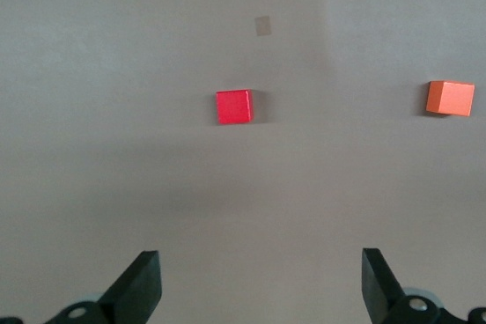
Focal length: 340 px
Find the true width of the orange cube at 450,98. [millimetres] Tell me briefly.
Answer:
That'd be about 66 millimeters.
Could you work out the distance between the red block at 234,106 and the orange cube at 450,98? [millimetres] Tell me briefly.
Answer:
It comes to 324 millimeters.
